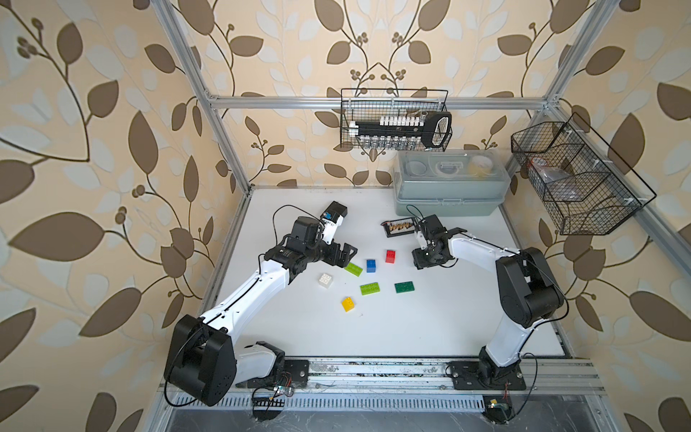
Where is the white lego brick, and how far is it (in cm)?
(325, 280), 90.4 cm
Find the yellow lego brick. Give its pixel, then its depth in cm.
(347, 302), 86.9 cm
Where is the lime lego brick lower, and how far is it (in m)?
(369, 288), 0.916 m
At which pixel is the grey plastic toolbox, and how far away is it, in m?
(426, 182), 0.960 m
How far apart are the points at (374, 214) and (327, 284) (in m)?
0.373
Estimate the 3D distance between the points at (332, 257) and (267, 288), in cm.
23.9
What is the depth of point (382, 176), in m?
1.208
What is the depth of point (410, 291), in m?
0.915
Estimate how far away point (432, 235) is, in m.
0.774
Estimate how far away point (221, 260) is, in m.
1.054
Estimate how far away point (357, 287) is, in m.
0.926
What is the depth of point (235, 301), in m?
0.472
